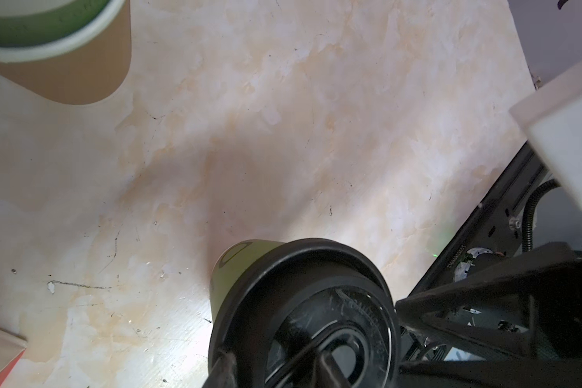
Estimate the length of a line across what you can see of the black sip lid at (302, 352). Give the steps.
Actual span ≈ 8.0 cm
Opposite edges: (208, 352), (399, 352)
Apparent span = 399 − 208 = 191 px
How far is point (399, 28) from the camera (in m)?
0.255
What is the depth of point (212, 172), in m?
0.198
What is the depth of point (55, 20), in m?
0.080
